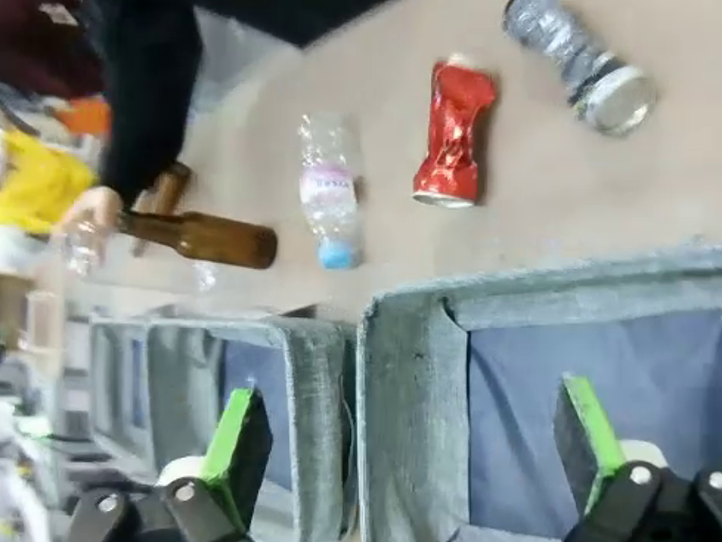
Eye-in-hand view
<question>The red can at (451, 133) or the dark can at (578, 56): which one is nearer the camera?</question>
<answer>The dark can</answer>
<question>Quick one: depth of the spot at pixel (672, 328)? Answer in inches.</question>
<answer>About 11.7 inches</answer>
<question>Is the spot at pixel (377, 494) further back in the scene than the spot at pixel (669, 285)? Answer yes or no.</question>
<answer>Yes</answer>
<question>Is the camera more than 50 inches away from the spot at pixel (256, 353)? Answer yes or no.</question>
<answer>No</answer>
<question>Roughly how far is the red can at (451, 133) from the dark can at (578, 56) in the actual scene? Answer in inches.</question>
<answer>About 4.7 inches</answer>
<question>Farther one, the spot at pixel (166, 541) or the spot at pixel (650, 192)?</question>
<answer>The spot at pixel (650, 192)</answer>
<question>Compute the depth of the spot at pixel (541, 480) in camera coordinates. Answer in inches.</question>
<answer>About 13.9 inches</answer>
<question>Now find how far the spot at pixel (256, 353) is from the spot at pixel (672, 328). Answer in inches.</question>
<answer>About 18.2 inches</answer>
